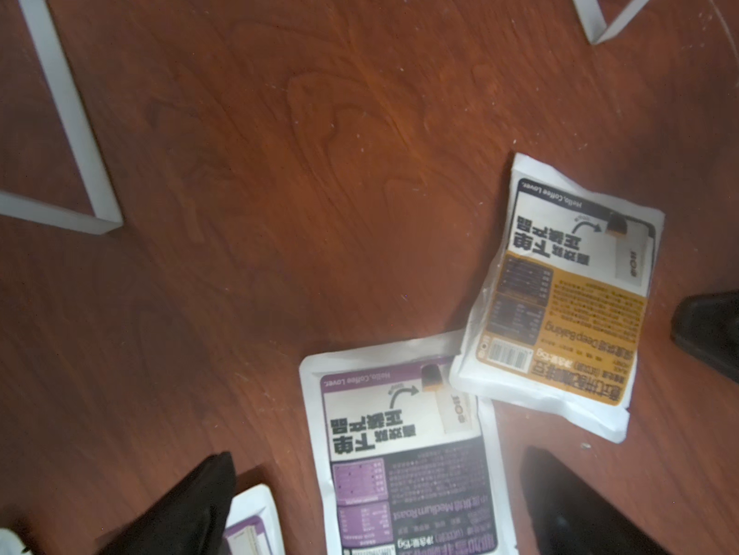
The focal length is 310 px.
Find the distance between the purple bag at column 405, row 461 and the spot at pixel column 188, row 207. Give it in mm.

Roughly 173 millimeters

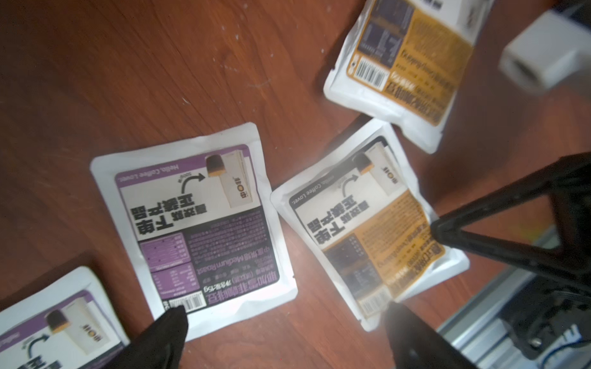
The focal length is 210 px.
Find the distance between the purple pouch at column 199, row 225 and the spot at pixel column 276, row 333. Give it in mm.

Roughly 104 millimeters

